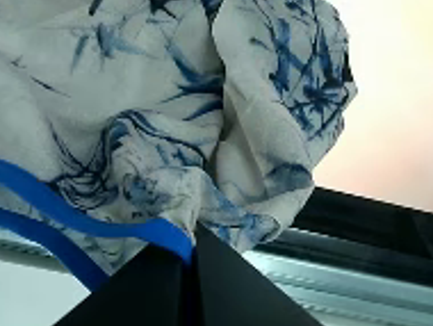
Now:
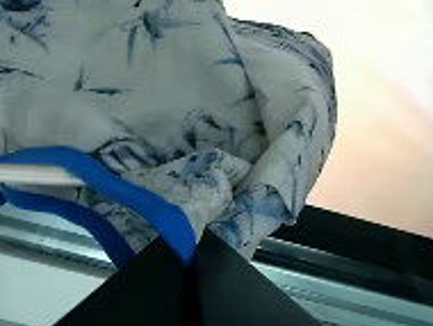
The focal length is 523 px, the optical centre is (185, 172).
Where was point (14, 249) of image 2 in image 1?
[12, 254]
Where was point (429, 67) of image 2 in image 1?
out of view
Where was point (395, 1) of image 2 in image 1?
out of view
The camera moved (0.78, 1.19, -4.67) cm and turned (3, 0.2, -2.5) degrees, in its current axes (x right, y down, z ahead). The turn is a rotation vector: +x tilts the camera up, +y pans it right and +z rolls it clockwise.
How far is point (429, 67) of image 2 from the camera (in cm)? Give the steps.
In image 1: out of view, so can't triangulate
Depth by eye: about 38.8 cm
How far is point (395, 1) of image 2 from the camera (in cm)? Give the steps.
In image 1: out of view, so can't triangulate
Depth by eye: about 37.5 cm
